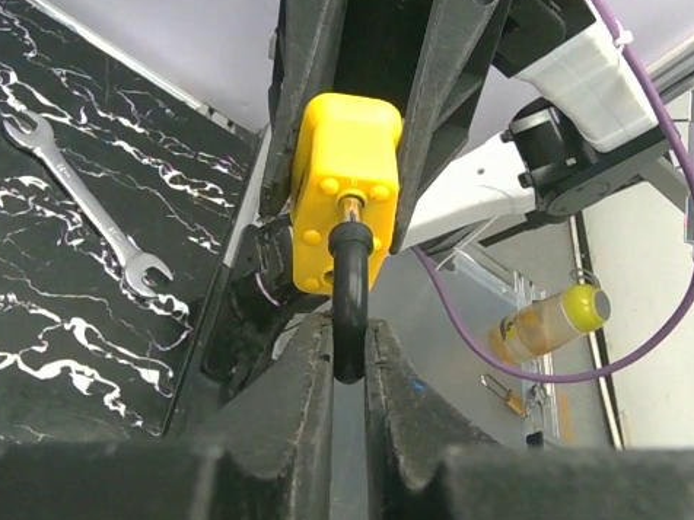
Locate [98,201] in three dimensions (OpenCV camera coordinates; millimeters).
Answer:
(-247, -58, 628)

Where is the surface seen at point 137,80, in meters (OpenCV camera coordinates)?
(-0.246, -0.211, 0.741)

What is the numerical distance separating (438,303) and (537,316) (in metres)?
0.14

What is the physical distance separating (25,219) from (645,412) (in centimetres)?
254.3

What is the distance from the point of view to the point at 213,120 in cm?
81.3

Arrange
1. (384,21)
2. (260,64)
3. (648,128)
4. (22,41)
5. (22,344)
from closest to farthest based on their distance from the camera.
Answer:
(384,21) < (648,128) < (22,344) < (22,41) < (260,64)

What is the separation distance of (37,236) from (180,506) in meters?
0.60

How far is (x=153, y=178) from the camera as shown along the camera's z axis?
2.260 feet

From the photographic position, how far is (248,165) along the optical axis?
0.80 m

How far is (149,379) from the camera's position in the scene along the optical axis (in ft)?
1.89

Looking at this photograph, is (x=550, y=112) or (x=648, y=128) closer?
(x=648, y=128)

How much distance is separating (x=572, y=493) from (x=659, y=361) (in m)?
2.88

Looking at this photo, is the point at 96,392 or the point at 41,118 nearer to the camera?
the point at 96,392

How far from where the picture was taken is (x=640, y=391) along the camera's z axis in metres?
2.59

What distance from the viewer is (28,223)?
1.877 feet

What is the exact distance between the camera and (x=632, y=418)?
100.87 inches

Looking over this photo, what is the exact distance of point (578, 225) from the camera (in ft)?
10.74

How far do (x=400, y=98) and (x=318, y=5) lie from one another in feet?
0.20

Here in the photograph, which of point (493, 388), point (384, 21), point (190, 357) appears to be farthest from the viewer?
point (493, 388)

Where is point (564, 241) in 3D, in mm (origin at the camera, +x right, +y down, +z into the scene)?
(1072, -94, 3074)

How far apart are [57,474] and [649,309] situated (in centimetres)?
304.0

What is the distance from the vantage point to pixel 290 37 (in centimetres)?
18.4

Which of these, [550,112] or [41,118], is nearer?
[550,112]
